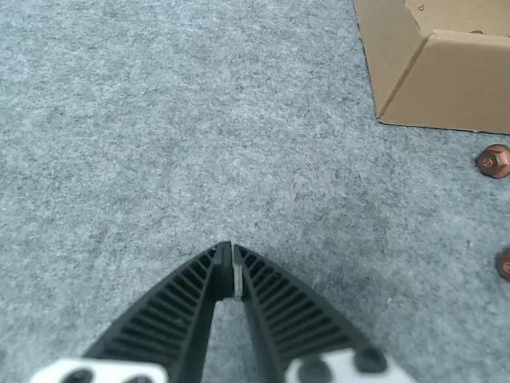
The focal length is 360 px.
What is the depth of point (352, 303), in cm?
17.9
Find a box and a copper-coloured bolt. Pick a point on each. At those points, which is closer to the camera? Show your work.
Box: at (438, 53), depth: about 18.7 cm
Copper-coloured bolt: at (492, 163), depth: about 21.6 cm
Compare the depths: 18.7 < 21.6
Answer: box
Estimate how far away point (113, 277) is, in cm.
17.3
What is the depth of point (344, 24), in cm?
28.2
